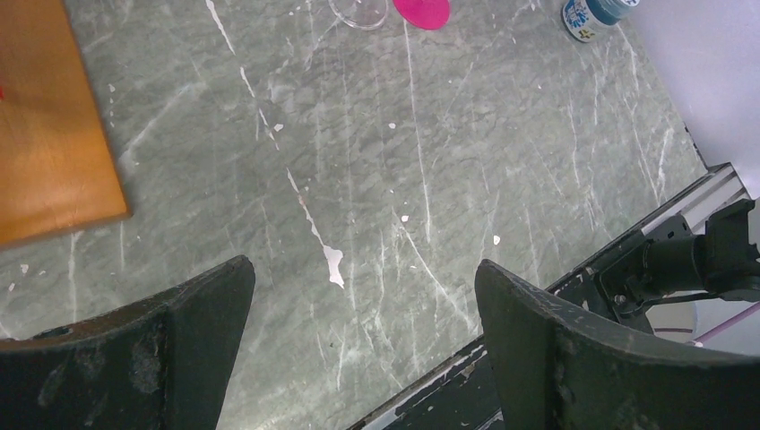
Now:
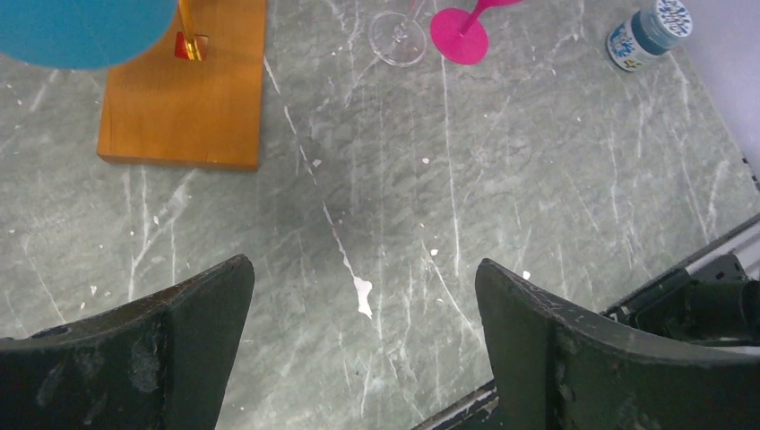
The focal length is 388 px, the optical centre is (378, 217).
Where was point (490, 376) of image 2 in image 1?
[468, 342]
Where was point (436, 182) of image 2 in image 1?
[403, 147]
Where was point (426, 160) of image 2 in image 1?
[392, 125]
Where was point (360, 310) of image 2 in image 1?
[332, 280]
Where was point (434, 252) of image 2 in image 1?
[404, 218]
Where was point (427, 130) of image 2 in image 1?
[393, 95]
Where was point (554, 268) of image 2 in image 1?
[522, 232]
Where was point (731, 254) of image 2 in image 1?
[679, 215]
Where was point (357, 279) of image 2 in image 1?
[326, 248]
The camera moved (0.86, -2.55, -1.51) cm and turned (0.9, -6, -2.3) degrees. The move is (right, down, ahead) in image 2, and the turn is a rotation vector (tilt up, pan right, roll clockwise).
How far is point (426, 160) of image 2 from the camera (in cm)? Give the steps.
Same point in image 1: (392, 125)
Lens distortion: small
Corrected for the turn = (392, 125) rotated by (-0.9, 6, 2.3) degrees = (436, 132)
Disparity in y = 132 - 160 = -28 px
Pixels from centre = 132 - 217 = -85 px
Depth = (focal length · move down - pixels from centre · move ahead) / disparity = (388 · (-2.55) - (-85) · (-1.51)) / (-28) = (-989.4 - 128.35) / (-28) = -1117.75 / (-28) = 39.9 cm
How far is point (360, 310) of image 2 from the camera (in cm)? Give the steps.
Same point in image 1: (332, 280)
Lens distortion: small
Corrected for the turn = (332, 280) rotated by (-0.9, 6, 2.3) degrees = (370, 285)
Disparity in y = 285 - 310 = -25 px
Pixels from centre = 285 - 217 = 68 px
Depth = (focal length · move down - pixels from centre · move ahead) / disparity = (388 · (-2.55) - 68 · (-1.51)) / (-25) = (-989.4 - (-102.68)) / (-25) = -886.72 / (-25) = 35.5 cm
